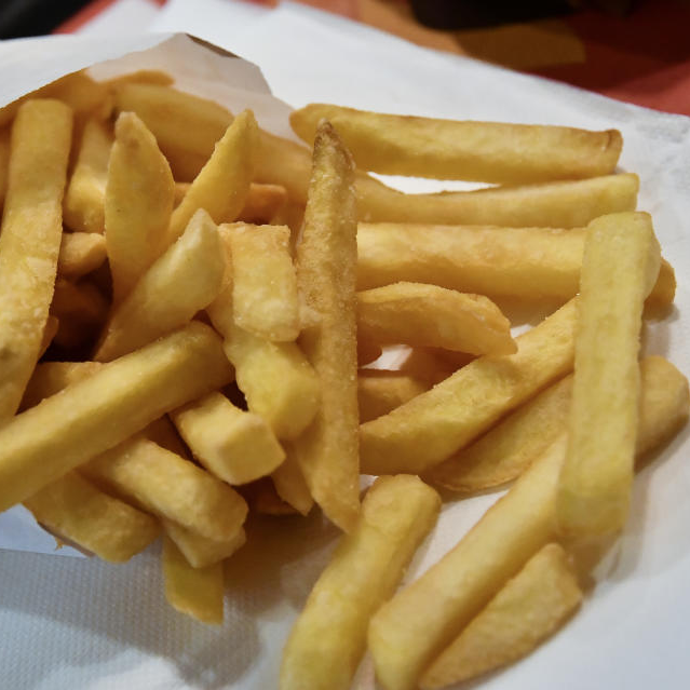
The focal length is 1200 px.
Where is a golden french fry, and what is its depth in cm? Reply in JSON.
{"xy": [332, 333], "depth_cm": 21.3}
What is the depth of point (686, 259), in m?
0.246
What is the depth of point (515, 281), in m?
0.232
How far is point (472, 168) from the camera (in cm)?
24.9
